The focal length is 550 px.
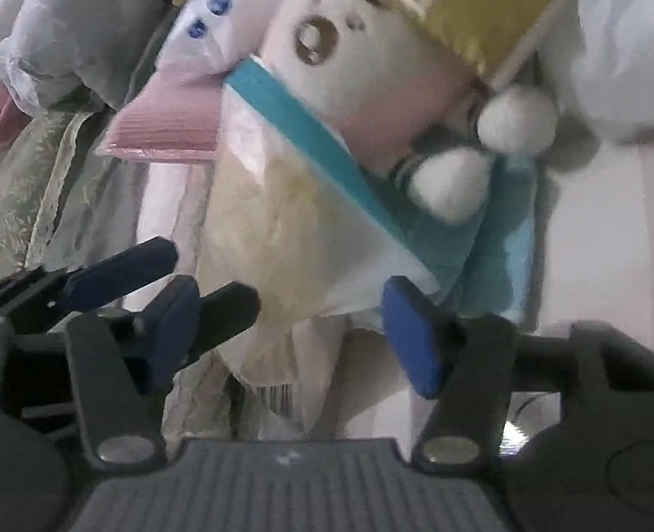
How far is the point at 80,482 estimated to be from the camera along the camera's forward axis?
0.055m

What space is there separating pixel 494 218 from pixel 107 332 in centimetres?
15.6

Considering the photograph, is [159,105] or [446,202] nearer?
[446,202]

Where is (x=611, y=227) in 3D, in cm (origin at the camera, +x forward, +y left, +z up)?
(16.7, -9.5, 0.9)

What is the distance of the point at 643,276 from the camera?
0.505ft

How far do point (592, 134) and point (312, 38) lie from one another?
11.4 cm

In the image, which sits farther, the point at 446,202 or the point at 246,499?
the point at 446,202

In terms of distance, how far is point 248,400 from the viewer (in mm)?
279

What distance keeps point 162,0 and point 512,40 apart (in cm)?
53.8

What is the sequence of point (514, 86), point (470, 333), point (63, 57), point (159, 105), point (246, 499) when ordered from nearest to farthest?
point (246, 499) → point (470, 333) → point (514, 86) → point (159, 105) → point (63, 57)

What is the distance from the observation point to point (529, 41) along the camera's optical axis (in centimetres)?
16.3

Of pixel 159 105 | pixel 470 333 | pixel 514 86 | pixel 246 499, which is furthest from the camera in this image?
pixel 159 105

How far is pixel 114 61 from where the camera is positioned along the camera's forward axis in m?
0.555

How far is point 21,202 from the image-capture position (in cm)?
61.8

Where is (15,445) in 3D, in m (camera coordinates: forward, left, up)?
(0.056, 0.036, -0.023)

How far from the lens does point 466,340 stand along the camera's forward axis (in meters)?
0.091

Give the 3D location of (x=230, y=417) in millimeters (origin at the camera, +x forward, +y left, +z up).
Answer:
(284, 50, -82)

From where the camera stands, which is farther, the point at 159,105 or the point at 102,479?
the point at 159,105

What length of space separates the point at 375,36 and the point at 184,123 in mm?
123

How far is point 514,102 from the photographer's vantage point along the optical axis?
18.2 cm

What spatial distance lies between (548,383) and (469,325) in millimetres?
18

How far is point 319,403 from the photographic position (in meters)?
0.234
